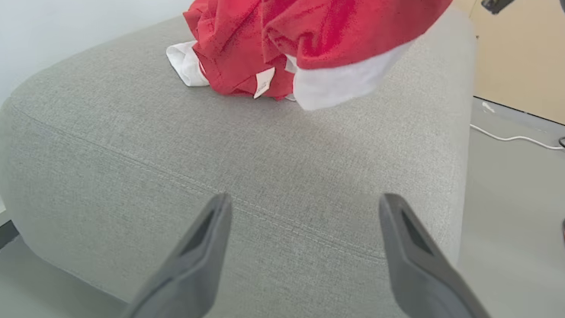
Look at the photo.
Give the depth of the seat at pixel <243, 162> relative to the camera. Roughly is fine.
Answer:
It's 376 mm away.
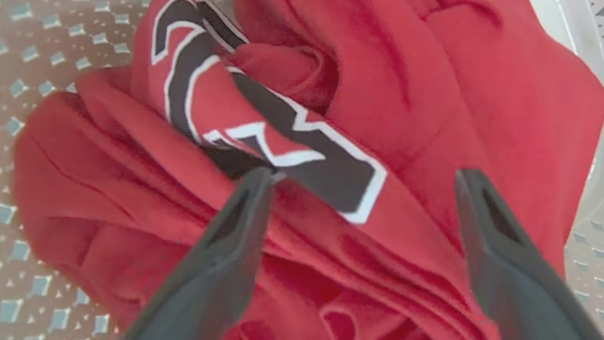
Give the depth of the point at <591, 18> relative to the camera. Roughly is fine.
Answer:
It's 209 mm away.
